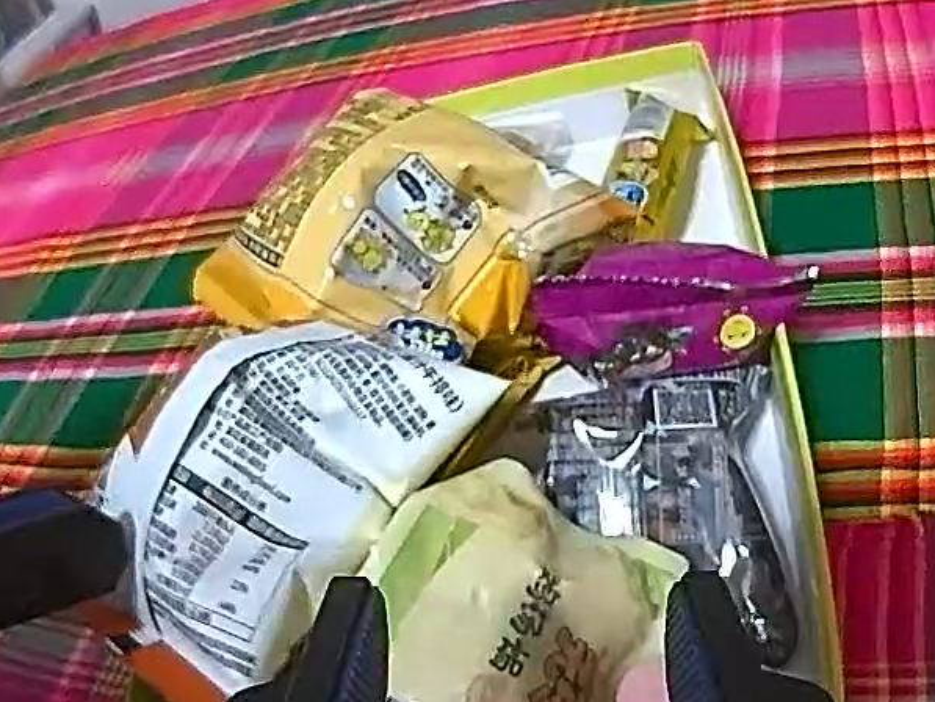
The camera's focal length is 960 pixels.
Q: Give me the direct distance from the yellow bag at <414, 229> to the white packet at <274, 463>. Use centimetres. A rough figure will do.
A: I'd say 8 centimetres.
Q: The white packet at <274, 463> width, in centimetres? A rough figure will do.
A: About 5 centimetres across.
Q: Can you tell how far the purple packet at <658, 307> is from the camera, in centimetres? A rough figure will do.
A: Roughly 22 centimetres from the viewpoint.
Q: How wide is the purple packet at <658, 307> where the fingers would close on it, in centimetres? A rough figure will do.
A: 3 centimetres, roughly.
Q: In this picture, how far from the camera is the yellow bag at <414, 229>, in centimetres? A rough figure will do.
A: It's about 24 centimetres away.
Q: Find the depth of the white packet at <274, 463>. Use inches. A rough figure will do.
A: 7 inches.
